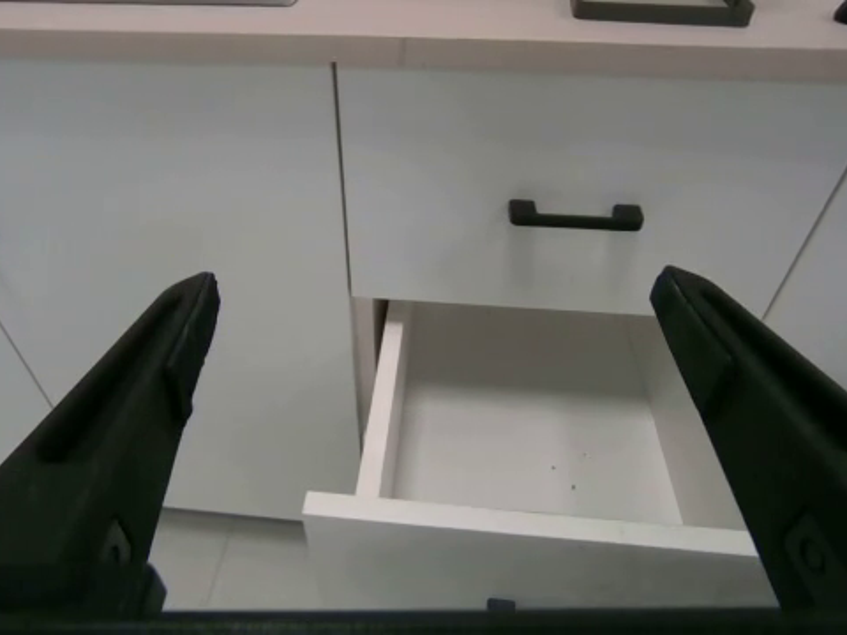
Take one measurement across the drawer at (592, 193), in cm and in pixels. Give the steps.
Physical size ≈ 36.3 cm
Edges: (346, 186), (824, 201)
Size in pixels = √((824 − 346)² + (201 − 186)²) = 478 px
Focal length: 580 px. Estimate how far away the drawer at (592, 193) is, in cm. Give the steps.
Distance from the camera = focal length × physical size / size in pixels = 580 × 36.3 / 478 = 44.0 cm
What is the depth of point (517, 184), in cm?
44.6
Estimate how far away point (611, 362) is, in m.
0.695
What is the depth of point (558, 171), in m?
0.436
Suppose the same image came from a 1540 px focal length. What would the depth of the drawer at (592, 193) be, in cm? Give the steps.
Distance from the camera = focal length × physical size / size in pixels = 1540 × 36.3 / 478 = 116.9 cm
